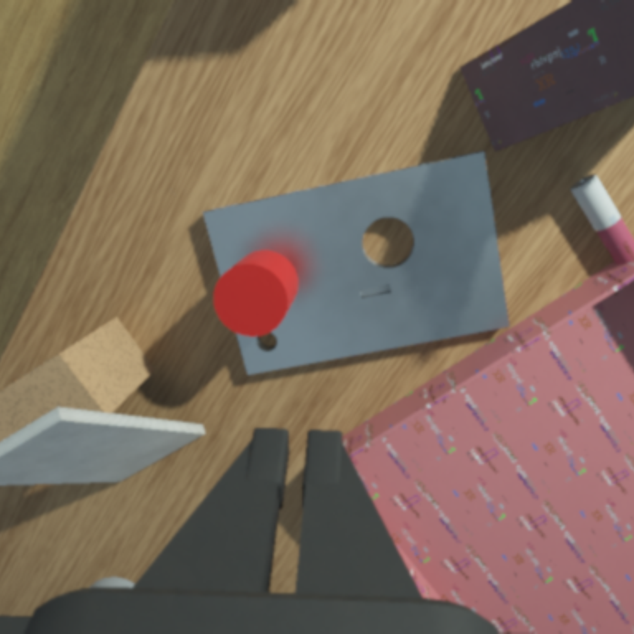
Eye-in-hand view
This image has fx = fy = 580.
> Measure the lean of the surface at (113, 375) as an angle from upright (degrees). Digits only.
0
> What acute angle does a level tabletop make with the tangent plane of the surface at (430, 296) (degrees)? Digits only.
0
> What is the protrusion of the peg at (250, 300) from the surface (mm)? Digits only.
53
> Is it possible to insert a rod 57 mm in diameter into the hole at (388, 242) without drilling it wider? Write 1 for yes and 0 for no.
0
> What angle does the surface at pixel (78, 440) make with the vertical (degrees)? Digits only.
34
